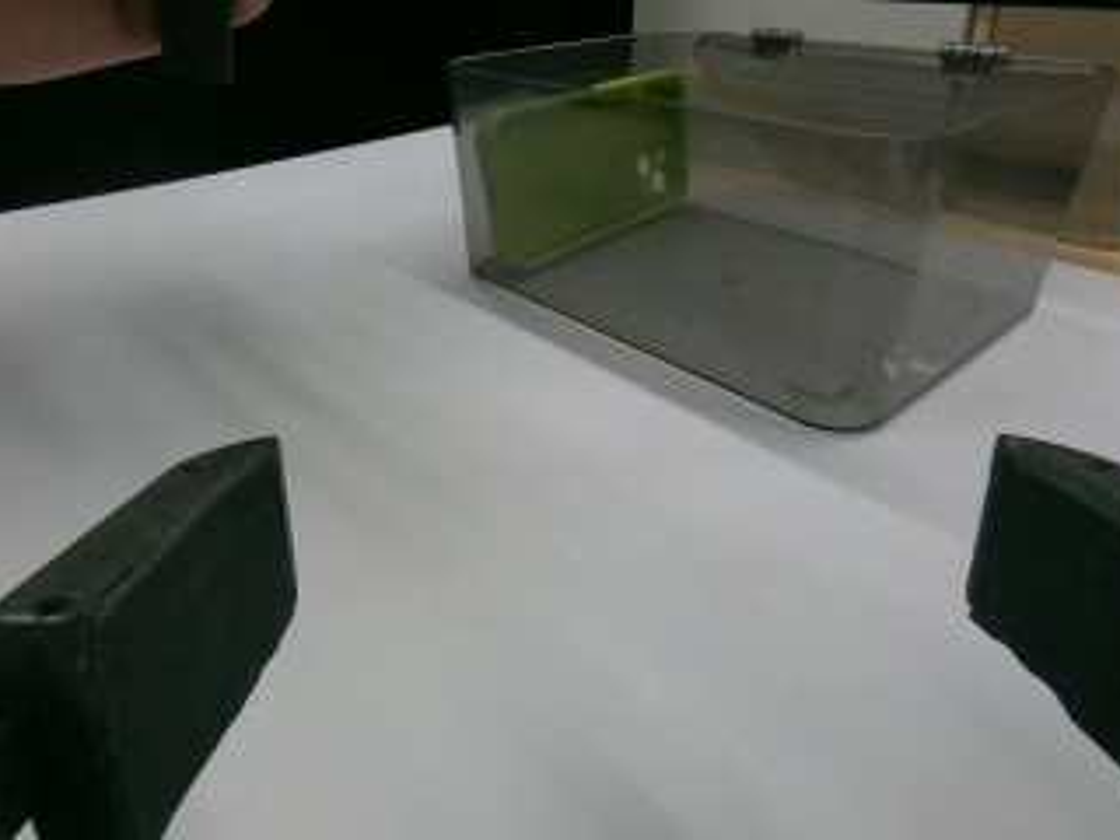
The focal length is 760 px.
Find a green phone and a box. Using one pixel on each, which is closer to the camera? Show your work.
Green phone: pixel (586, 166), depth: about 29.0 cm
Box: pixel (775, 201), depth: about 23.3 cm
Depths: 23.3 < 29.0
Closer: box
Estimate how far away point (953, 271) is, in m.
0.247
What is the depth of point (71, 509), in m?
0.235
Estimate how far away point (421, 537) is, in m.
0.220
